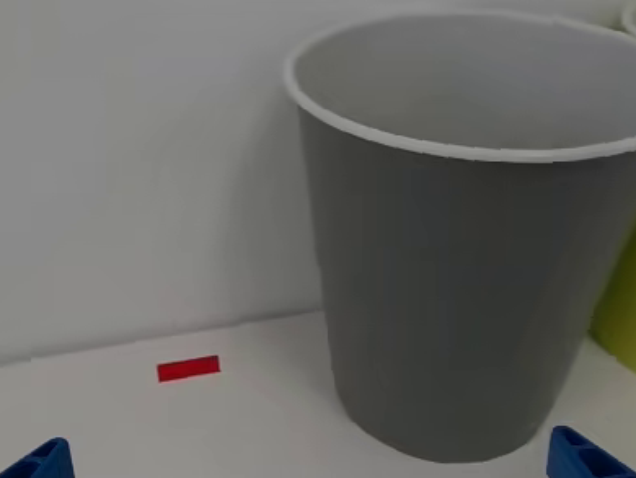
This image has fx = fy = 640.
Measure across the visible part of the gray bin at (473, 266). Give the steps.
Physical span ≈ 26.3 cm
Opposite edges: (480, 12), (547, 414)
Span in pixels = sqrt((547 - 480)^2 + (414 - 12)^2) = 408 px
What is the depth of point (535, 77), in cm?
41.4
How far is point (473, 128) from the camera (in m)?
0.447
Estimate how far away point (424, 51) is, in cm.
42.0
